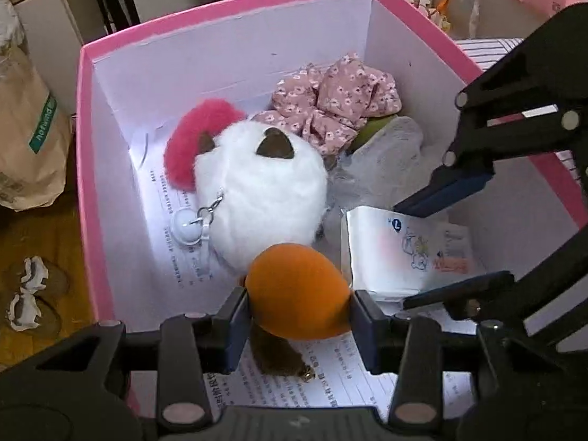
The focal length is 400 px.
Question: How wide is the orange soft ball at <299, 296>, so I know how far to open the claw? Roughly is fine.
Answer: Around 4 cm.

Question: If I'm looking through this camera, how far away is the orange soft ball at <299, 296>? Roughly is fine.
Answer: Around 14 cm.

